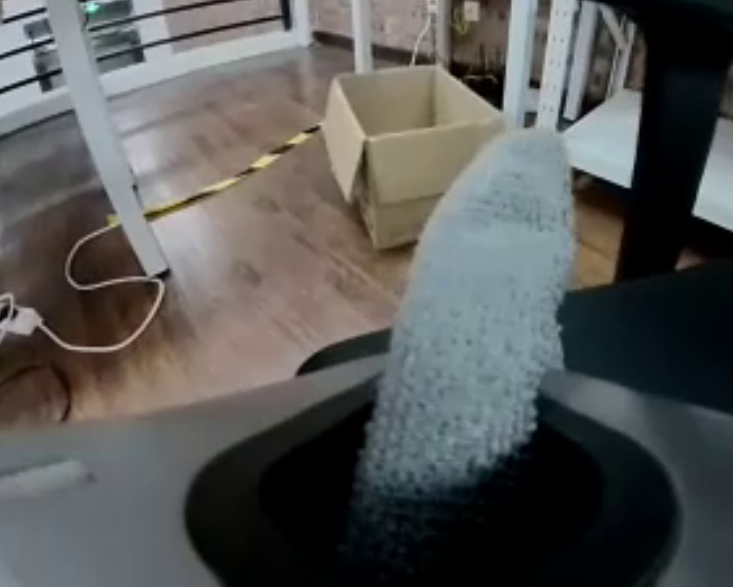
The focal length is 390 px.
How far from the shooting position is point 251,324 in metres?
0.856

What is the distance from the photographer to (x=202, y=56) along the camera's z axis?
2.222m

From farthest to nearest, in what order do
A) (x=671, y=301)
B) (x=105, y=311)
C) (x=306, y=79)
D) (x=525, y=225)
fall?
(x=306, y=79), (x=105, y=311), (x=671, y=301), (x=525, y=225)

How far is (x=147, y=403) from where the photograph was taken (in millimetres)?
747

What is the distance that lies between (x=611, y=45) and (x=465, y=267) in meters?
1.547

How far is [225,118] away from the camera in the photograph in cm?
160.9

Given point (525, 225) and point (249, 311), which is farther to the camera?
point (249, 311)

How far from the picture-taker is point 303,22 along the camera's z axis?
2.387 meters

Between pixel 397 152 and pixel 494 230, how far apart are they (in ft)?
2.336

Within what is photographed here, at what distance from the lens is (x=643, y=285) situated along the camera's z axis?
0.648 ft

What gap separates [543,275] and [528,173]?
2.5 cm

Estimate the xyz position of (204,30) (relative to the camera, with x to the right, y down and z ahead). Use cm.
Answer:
(-118.3, -166.8, 223.6)

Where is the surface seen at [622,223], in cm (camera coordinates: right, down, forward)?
(69.3, -15.7, 92.9)

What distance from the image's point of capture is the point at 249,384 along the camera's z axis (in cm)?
76.1

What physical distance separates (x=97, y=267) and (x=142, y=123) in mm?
1015

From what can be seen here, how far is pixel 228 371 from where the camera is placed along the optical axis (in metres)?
0.782

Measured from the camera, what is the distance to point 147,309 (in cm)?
89.9

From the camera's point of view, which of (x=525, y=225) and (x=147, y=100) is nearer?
(x=525, y=225)

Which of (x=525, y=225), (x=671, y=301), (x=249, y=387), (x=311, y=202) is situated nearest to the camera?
(x=525, y=225)

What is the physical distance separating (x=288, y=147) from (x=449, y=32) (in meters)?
1.005

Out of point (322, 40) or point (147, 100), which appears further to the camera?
point (322, 40)

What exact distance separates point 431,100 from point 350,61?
4.256 feet

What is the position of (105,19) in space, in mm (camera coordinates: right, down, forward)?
(-1778, -1563, 1962)
